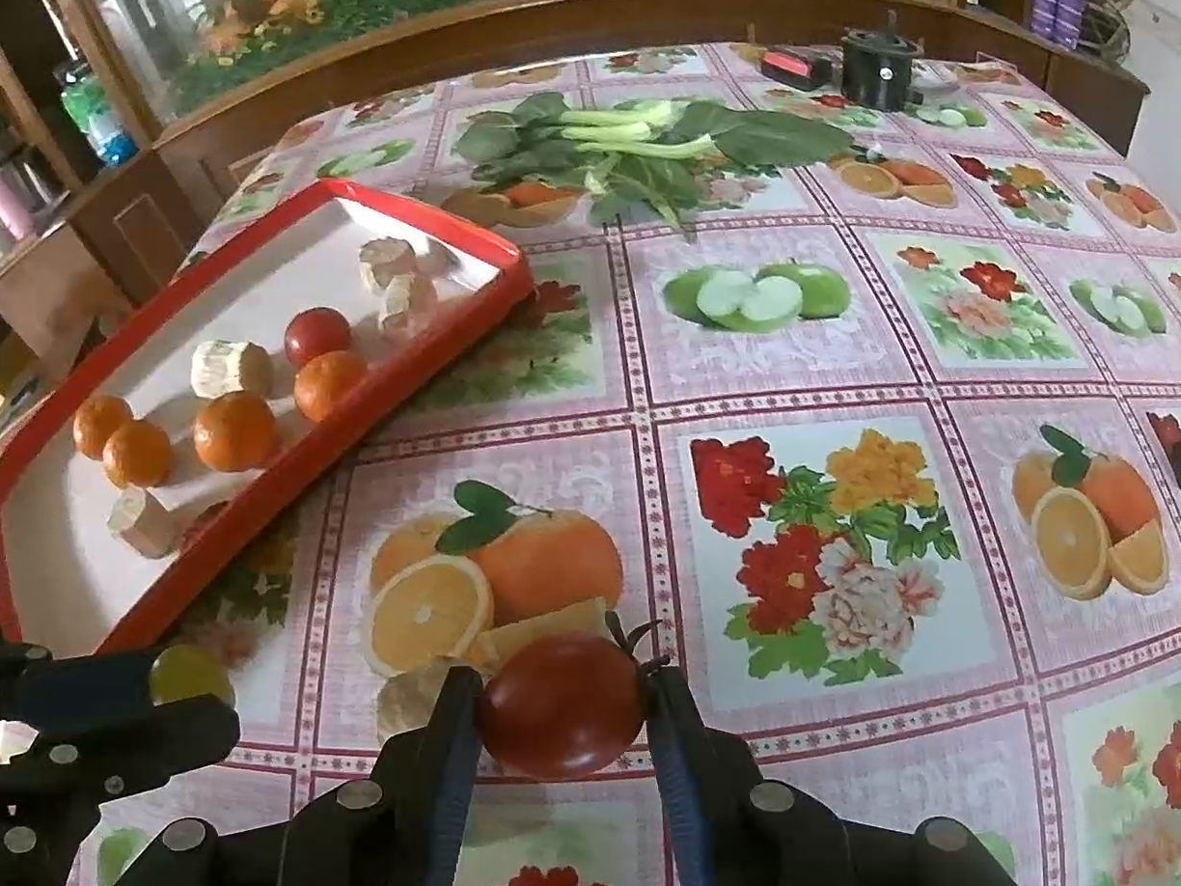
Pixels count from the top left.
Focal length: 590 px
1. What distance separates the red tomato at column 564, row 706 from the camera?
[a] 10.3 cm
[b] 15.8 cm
[a] 10.3 cm
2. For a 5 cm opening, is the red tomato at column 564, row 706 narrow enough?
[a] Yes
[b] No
[a] Yes
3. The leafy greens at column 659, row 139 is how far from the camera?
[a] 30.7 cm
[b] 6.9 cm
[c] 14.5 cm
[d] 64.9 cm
[a] 30.7 cm
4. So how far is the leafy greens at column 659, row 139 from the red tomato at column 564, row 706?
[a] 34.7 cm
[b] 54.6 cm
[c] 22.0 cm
[a] 34.7 cm
